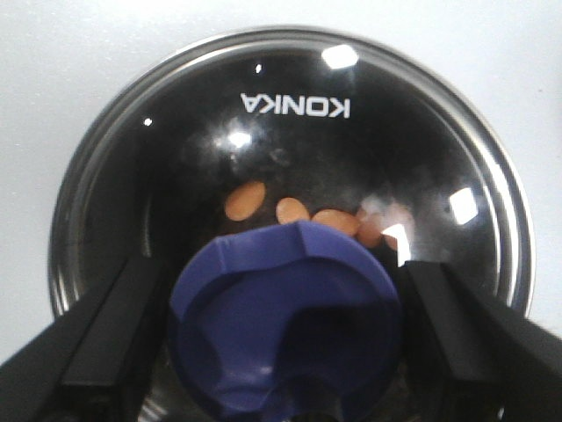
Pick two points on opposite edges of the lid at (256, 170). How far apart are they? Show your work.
Physical size ≈ 16.2 cm
Endpoints: (68, 171), (511, 169)
Size in pixels = √((511 − 68)² + (171 − 169)²) = 443 px
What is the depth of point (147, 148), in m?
0.174
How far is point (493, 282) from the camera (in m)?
0.159
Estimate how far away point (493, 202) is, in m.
0.159
